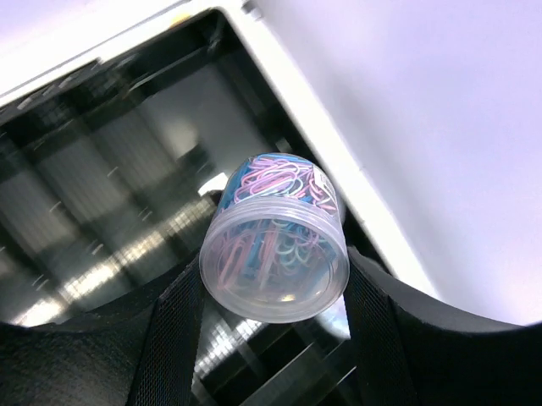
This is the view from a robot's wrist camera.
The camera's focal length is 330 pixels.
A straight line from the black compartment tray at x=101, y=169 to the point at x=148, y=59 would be nine centimetres long.
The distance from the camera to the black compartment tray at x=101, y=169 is twenty-five centimetres.
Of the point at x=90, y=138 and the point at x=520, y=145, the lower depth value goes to the point at x=520, y=145.
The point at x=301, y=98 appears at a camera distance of thirty-one centimetres.
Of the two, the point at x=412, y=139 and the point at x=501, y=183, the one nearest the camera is the point at x=501, y=183.
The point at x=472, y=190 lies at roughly twenty-four centimetres from the camera.
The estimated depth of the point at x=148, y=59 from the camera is twenty-four centimetres.
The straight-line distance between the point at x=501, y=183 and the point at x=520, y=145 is three centimetres.
